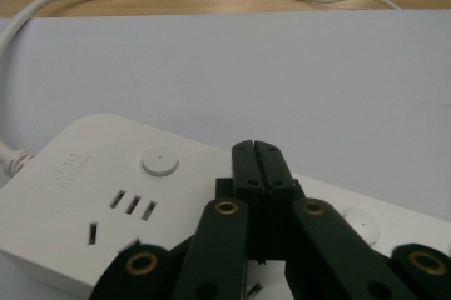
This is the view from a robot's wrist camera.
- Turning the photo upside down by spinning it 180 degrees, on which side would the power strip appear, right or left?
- right
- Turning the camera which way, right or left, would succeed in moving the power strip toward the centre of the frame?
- left
